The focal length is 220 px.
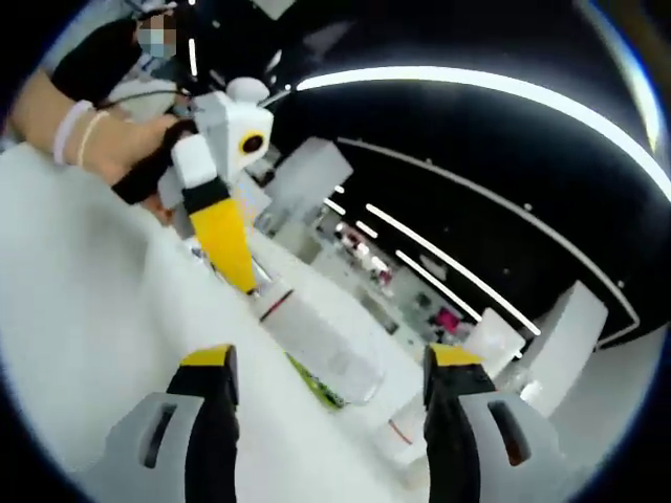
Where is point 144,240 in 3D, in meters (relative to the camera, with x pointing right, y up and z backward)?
(-0.202, 0.011, -0.175)

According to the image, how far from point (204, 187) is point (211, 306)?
0.150 meters

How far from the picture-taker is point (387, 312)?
8.174 ft

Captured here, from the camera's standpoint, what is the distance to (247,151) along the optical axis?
0.574 feet

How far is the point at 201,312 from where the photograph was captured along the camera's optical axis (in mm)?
181

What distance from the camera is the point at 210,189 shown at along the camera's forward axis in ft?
0.319

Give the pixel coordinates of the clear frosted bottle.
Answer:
(321, 346)

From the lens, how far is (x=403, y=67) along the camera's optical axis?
4.982 feet

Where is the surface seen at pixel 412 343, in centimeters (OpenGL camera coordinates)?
(81.9, -94.8, -204.1)

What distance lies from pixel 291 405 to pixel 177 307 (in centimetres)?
13.5

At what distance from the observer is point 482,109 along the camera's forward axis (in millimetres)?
1529

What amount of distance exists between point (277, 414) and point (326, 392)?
0.087 metres

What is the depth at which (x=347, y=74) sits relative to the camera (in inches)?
85.12

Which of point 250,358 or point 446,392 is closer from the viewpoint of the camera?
point 446,392

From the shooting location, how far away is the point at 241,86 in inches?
5.32

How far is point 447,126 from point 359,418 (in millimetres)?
2902

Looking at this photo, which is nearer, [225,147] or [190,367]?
[190,367]

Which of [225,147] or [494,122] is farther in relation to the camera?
[494,122]
